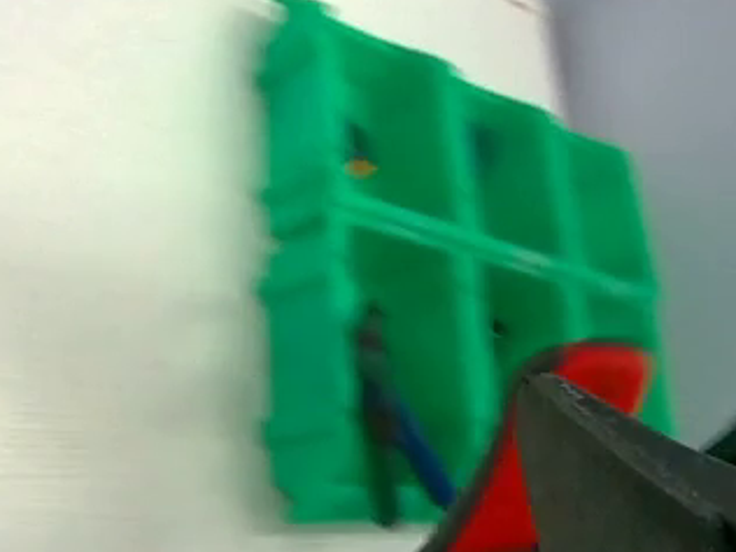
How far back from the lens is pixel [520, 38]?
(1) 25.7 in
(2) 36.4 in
(2)
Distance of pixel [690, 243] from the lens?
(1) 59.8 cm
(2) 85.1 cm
(2)
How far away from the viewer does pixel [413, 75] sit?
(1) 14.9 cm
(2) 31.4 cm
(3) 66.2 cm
(3)
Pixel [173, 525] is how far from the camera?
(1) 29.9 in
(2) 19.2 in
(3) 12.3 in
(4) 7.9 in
(2)
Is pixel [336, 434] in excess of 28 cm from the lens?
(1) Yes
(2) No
(1)
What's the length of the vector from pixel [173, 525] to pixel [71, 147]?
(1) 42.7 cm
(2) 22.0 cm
(2)
